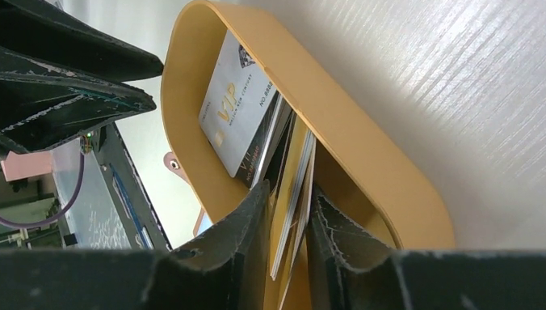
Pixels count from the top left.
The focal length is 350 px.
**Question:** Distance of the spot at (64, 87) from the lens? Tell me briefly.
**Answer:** Roughly 18.8 cm.

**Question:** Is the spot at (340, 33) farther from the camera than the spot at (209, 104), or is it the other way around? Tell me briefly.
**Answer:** The more distant is the spot at (209, 104).

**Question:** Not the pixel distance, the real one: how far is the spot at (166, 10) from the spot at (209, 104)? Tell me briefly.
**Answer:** About 12.7 cm apart.

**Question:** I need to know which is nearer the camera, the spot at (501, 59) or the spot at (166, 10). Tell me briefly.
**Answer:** I'd say the spot at (501, 59).

